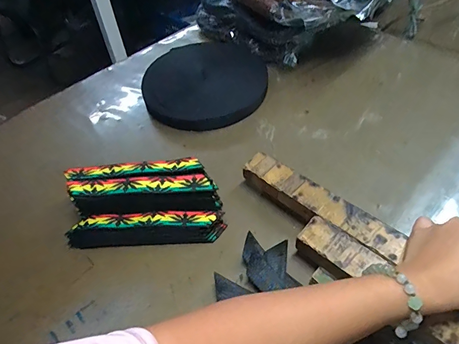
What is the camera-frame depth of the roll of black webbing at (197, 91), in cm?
63.6
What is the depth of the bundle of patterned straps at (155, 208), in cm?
44.3
